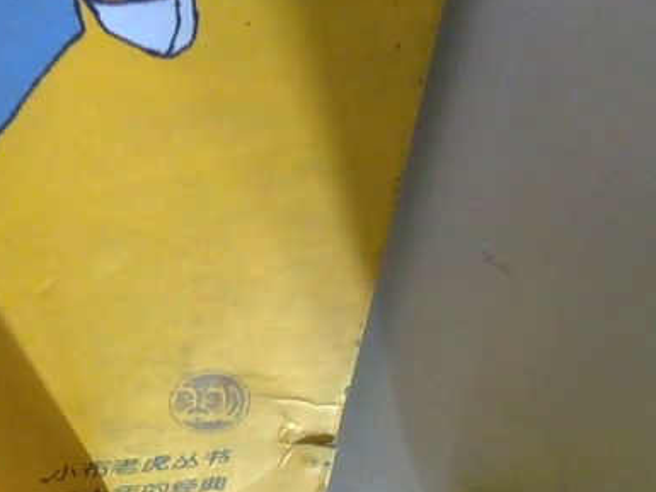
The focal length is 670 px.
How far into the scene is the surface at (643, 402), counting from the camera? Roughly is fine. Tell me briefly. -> The camera is 3 inches from the surface at (643, 402).
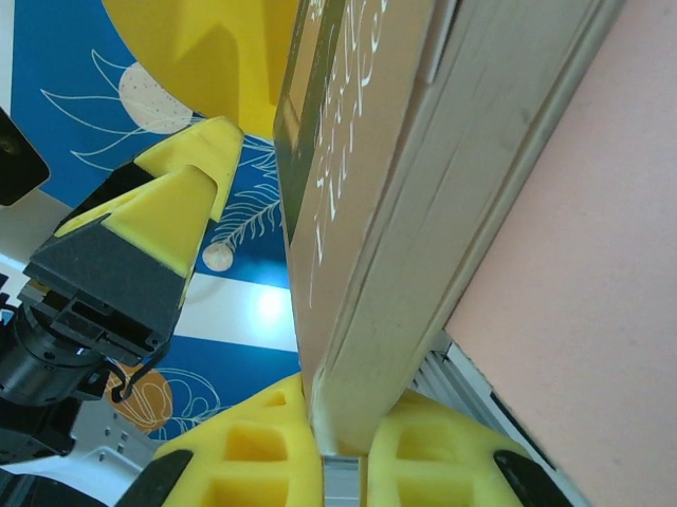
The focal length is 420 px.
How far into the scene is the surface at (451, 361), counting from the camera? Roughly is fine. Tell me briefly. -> The camera is 30 inches from the surface at (451, 361).
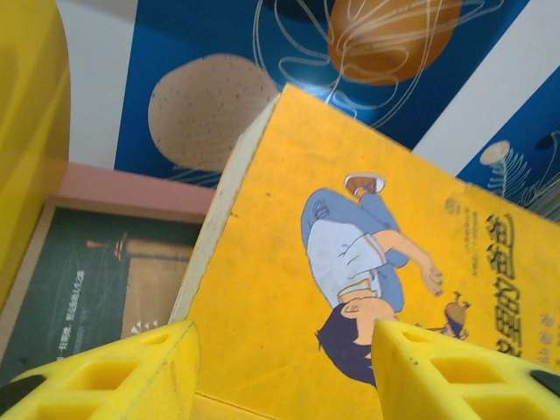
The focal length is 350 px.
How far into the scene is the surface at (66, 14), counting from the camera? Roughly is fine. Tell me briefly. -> The camera is 13 inches from the surface at (66, 14).
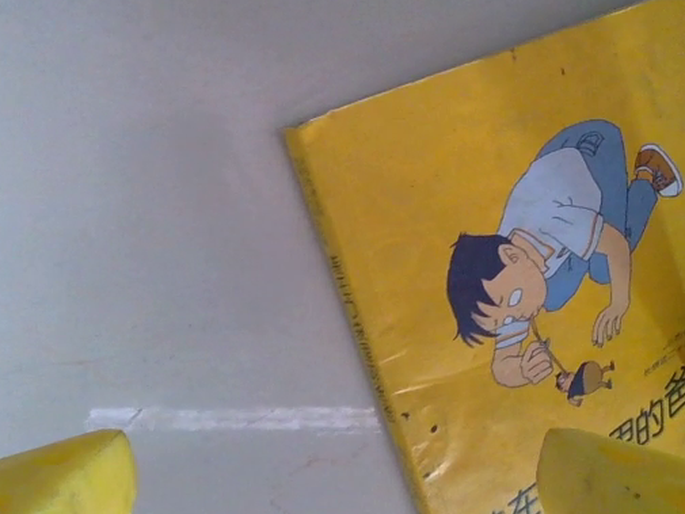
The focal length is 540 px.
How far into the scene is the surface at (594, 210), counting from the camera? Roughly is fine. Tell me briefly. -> The camera is 7 inches from the surface at (594, 210).
